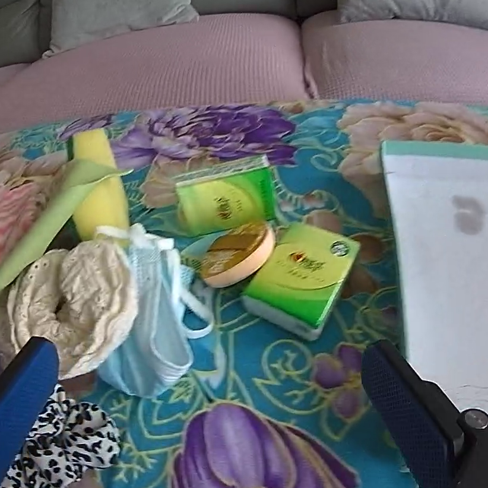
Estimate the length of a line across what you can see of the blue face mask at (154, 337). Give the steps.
Actual size ≈ 8.6 cm
Endpoints: (154, 235), (155, 396)
Size in the image = √((155 - 154)² + (396 - 235)²) = 161 px
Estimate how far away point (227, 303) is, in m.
0.22
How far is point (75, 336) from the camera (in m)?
0.17
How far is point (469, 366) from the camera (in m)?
0.15
